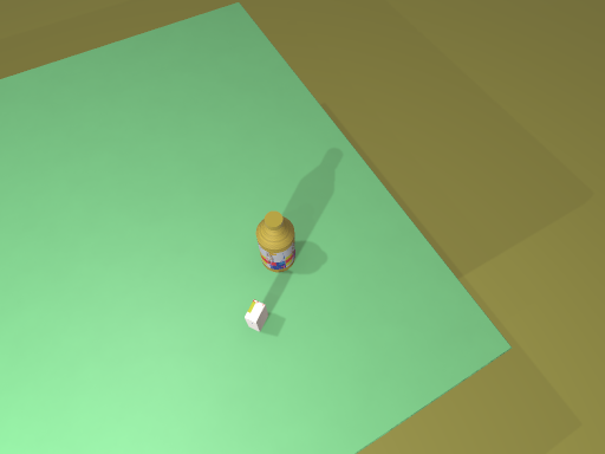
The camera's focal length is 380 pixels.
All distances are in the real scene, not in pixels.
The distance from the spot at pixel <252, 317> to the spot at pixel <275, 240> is 13.1 cm.
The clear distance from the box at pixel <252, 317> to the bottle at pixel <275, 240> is 7.9 cm.
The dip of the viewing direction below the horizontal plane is 62 deg.
